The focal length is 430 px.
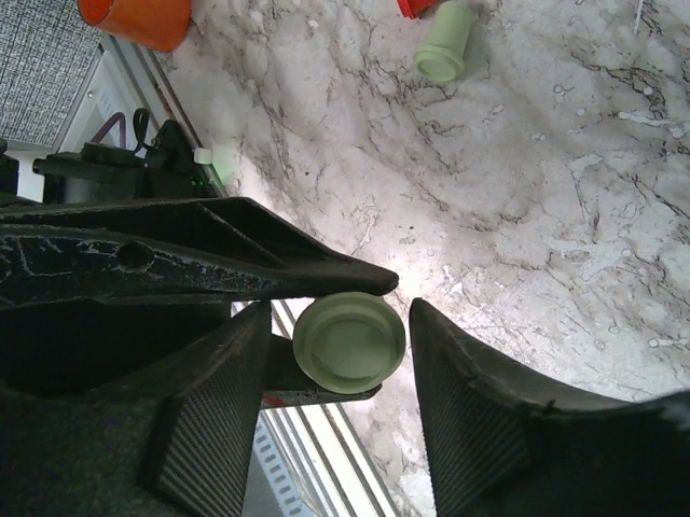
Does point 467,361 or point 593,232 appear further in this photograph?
point 593,232

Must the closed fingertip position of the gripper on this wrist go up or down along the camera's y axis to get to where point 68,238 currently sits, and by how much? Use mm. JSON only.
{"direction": "up", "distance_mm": 24}

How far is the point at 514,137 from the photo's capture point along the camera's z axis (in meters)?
0.281

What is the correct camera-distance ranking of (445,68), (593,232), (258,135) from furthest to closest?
1. (258,135)
2. (445,68)
3. (593,232)

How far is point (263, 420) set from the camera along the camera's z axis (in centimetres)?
43.0

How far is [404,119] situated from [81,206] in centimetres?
25.2

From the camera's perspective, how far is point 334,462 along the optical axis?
0.379 m

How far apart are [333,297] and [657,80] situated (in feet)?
0.776

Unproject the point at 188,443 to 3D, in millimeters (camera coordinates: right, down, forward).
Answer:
(-27, 31, 71)

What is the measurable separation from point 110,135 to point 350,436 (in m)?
0.507

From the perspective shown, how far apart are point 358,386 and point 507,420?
0.081m

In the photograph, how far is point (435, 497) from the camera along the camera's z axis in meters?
0.112

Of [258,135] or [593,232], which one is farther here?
[258,135]

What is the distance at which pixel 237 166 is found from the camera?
17.12 inches

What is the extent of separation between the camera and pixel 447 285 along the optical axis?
0.312 metres

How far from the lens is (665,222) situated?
0.779 ft

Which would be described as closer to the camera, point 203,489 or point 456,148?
point 203,489

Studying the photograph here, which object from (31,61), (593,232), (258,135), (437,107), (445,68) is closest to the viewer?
(593,232)

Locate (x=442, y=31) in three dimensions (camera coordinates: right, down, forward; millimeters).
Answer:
(63, -151, 276)

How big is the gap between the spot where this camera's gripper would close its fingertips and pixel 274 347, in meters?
0.031

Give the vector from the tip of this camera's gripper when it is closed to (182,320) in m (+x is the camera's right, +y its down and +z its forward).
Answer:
(-0.060, 0.006, 0.019)

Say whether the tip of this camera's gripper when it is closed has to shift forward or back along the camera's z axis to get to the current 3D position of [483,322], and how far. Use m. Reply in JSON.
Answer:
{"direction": "forward", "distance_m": 0.149}

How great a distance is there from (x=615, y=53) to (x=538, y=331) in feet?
0.574

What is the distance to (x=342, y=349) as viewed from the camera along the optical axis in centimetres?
13.4

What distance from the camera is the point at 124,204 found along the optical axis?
0.138 meters

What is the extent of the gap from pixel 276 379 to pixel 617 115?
247 millimetres

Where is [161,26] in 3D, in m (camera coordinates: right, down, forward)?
(-0.200, -0.252, 0.451)
